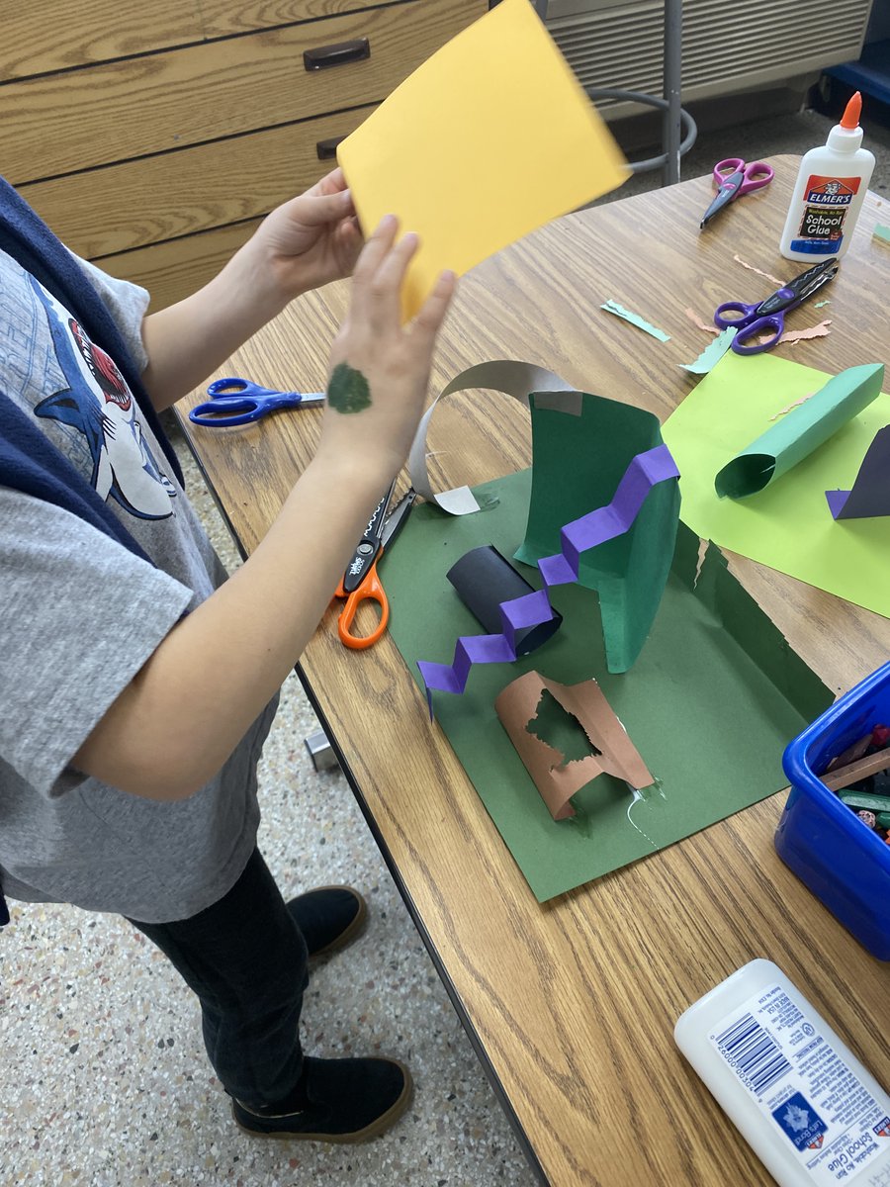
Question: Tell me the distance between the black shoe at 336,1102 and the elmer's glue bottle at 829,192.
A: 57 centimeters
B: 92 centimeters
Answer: B

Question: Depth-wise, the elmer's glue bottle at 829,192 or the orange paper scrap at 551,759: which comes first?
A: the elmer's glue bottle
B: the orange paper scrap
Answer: B

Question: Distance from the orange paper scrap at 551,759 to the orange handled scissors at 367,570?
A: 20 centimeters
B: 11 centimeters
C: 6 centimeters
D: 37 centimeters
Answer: A

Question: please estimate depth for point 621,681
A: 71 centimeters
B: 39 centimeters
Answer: A

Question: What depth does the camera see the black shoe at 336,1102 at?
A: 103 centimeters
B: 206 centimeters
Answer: A

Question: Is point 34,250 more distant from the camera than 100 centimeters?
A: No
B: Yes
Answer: A

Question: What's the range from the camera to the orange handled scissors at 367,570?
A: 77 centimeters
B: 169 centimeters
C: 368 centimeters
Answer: A

